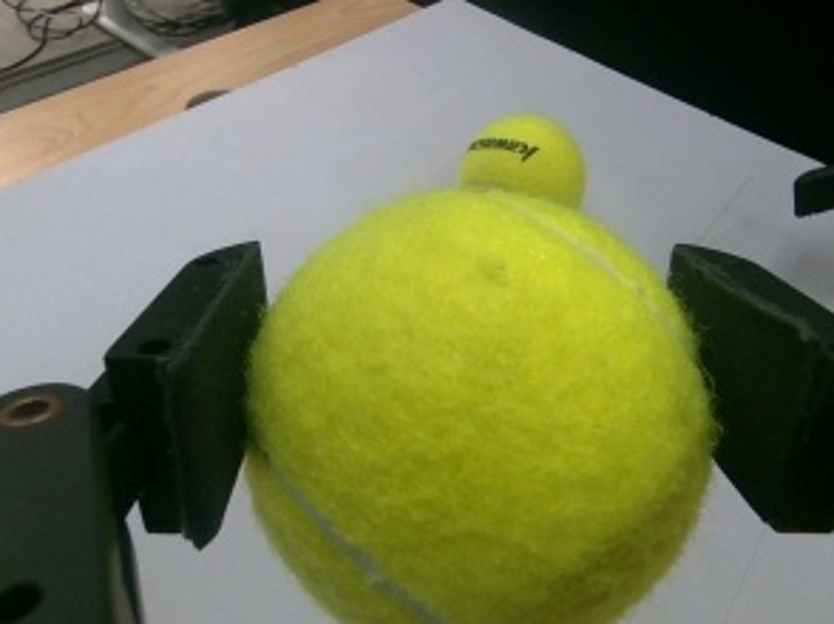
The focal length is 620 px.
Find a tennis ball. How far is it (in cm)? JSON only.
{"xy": [477, 401], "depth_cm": 7.6}
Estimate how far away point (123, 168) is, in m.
0.349
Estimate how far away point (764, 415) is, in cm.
8.5
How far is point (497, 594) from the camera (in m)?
0.077
